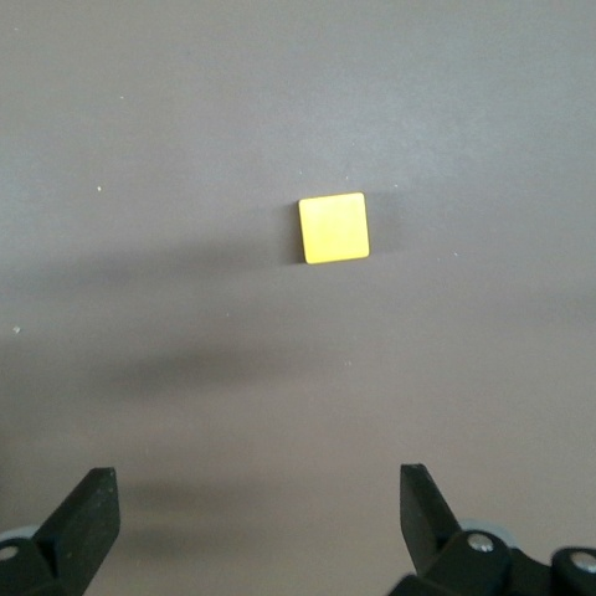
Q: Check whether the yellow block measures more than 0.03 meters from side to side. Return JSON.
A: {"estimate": true}
